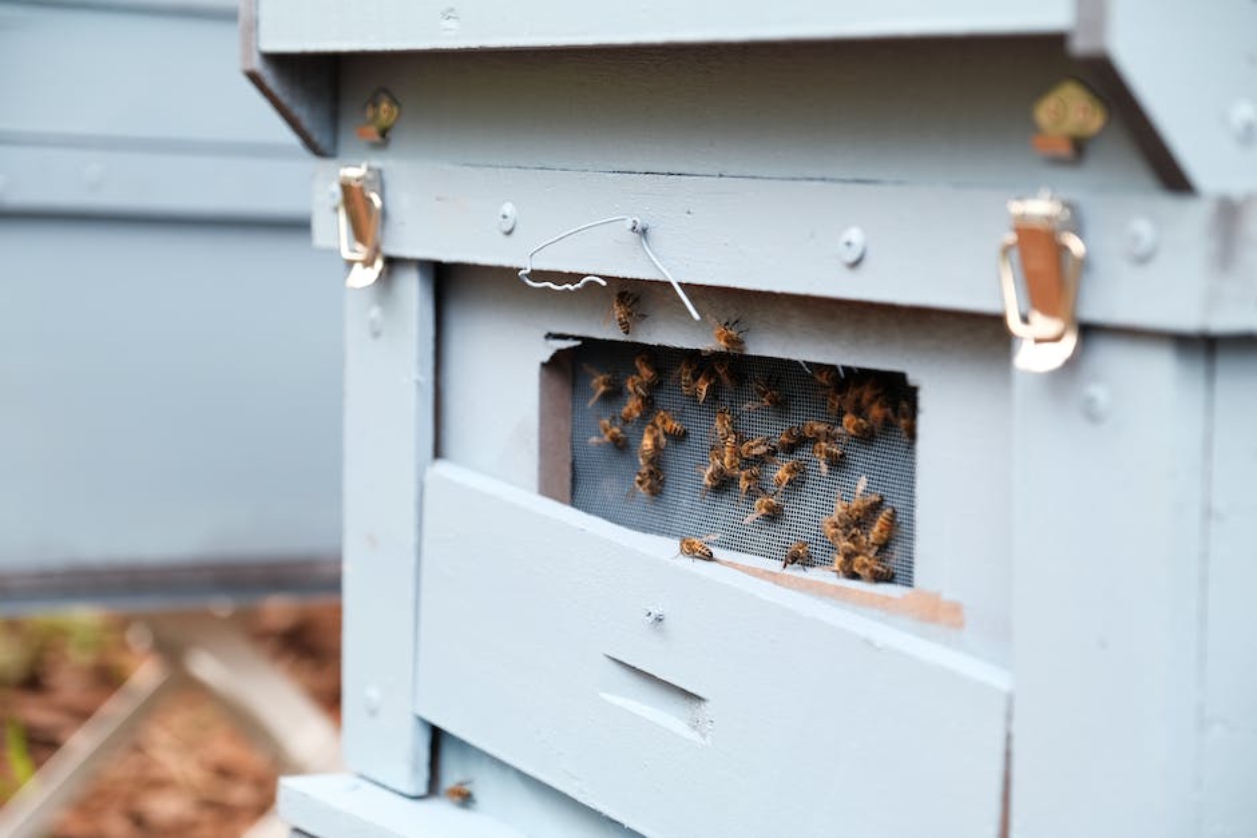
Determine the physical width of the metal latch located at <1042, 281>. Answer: 2.3 cm, roughly.
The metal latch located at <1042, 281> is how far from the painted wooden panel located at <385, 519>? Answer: I get 39.6 cm.
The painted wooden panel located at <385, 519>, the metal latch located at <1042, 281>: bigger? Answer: The painted wooden panel, by longest dimension.
